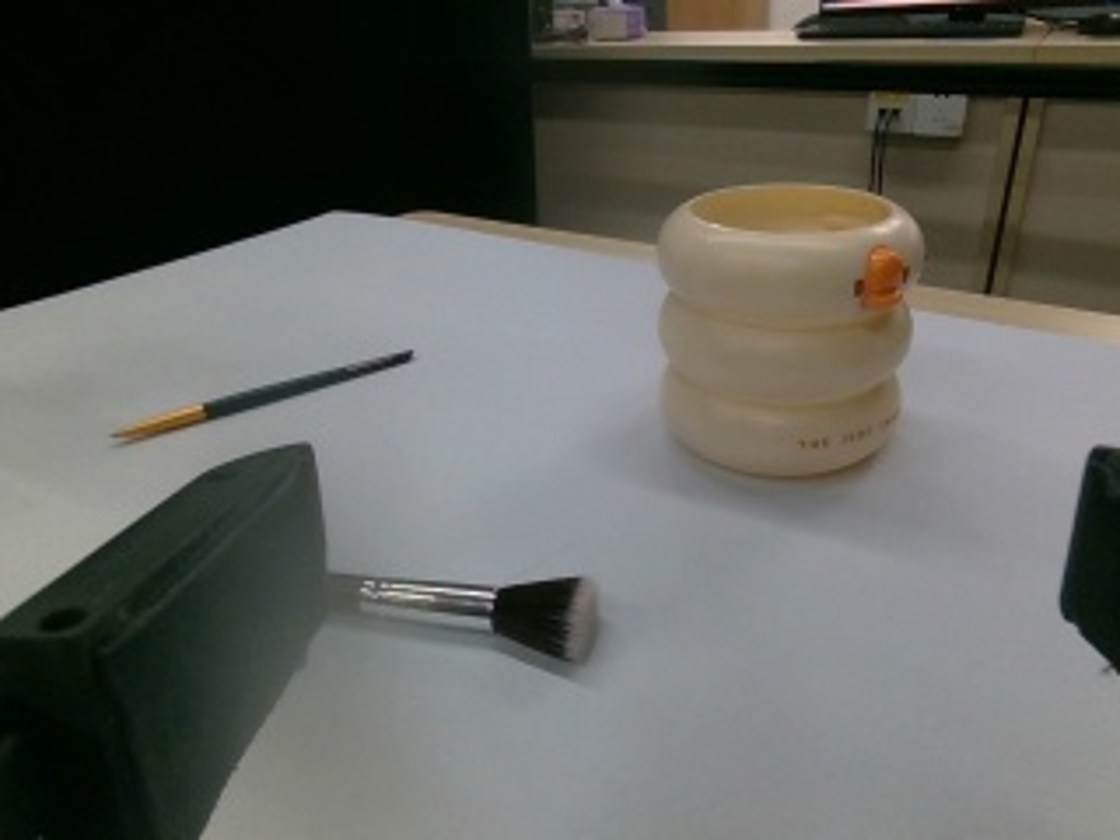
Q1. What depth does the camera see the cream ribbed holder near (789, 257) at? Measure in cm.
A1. It's roughly 26.0 cm from the lens.

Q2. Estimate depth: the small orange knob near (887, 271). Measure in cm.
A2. Roughly 26.1 cm from the viewpoint.

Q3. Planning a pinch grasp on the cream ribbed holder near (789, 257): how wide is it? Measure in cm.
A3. Close to 9.5 cm.

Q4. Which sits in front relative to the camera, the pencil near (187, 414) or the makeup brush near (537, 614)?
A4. the makeup brush

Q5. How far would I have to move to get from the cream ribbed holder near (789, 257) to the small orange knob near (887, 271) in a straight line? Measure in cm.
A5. My estimate is 3.5 cm.

